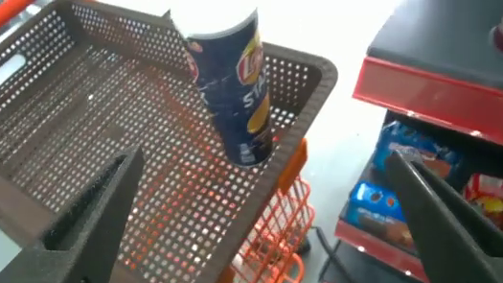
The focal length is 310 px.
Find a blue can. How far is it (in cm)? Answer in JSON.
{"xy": [231, 86], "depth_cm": 26.8}
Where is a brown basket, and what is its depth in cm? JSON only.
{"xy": [30, 115], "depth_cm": 50.1}
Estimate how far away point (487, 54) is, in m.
0.26
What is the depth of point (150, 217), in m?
0.40
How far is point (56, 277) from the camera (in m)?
0.07
